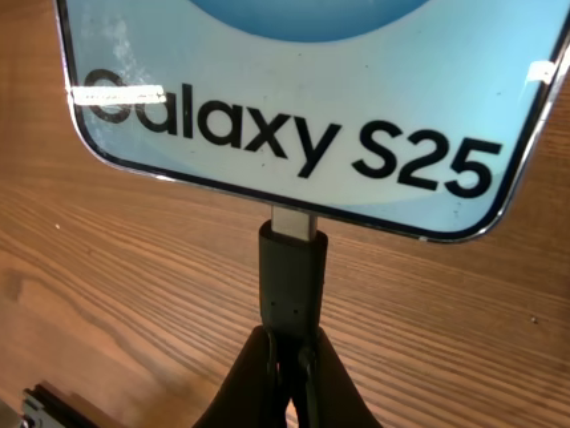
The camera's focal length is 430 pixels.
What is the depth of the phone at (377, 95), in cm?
6.3
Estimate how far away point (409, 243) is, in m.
0.298
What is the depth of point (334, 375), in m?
0.069
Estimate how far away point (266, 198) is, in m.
0.069
